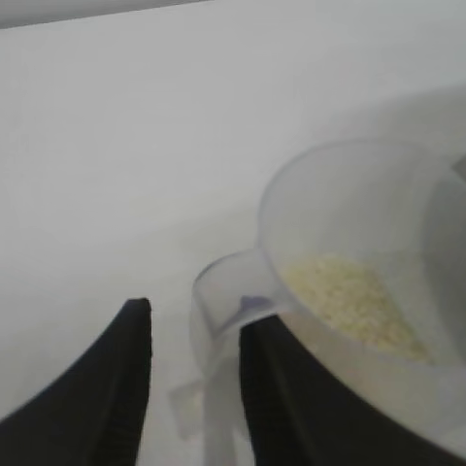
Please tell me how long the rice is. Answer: 57 millimetres
